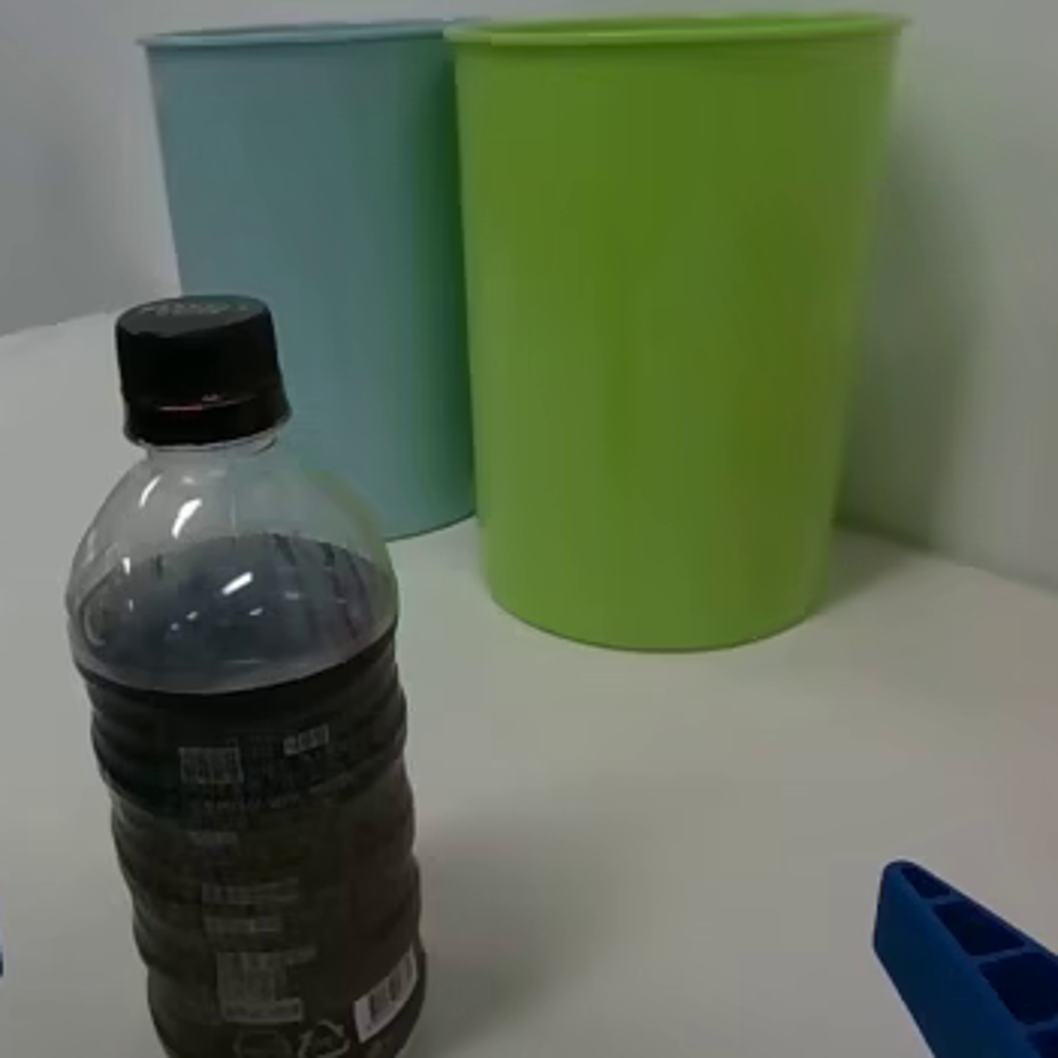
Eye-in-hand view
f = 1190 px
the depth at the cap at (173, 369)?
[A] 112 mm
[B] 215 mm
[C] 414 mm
B

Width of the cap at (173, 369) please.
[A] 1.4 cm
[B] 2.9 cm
B

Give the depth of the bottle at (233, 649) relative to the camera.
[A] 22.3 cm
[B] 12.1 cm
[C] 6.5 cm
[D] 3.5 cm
A

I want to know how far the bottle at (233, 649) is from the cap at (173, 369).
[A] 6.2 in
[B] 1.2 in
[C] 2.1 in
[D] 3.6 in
C

